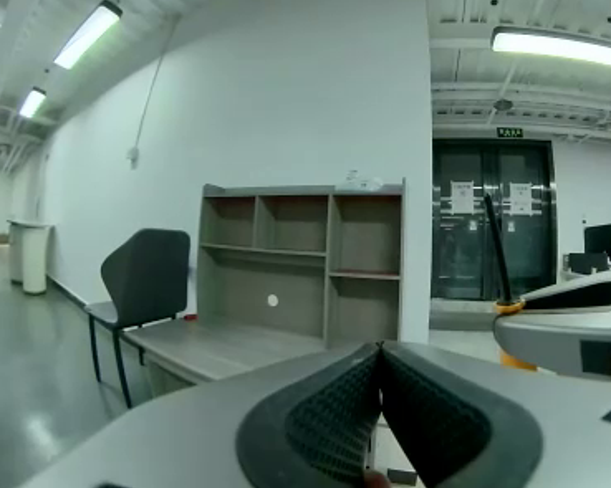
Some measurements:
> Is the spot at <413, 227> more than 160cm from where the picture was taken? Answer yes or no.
no
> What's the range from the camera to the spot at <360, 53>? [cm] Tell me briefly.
The distance from the camera to the spot at <360, 53> is 92.9cm.
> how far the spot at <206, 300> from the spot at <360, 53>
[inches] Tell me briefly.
Between the spot at <206, 300> and the spot at <360, 53>, the distance is 51.8in.
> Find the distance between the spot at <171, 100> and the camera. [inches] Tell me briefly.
Looking through the camera, the spot at <171, 100> is about 59.5in away.
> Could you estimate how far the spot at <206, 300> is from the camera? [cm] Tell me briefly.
Measured from the camera, the spot at <206, 300> is 115.2cm away.
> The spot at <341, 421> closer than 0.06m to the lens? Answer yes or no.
no
